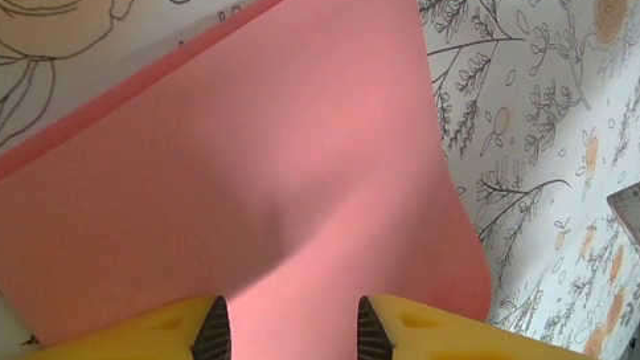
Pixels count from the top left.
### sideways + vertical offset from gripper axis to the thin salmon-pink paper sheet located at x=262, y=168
You'd move 0.6 cm to the left and 2.4 cm up.

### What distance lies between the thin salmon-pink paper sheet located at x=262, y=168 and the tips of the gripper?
That's about 2.8 cm.

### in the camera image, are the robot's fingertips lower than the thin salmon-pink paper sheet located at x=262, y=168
Yes.

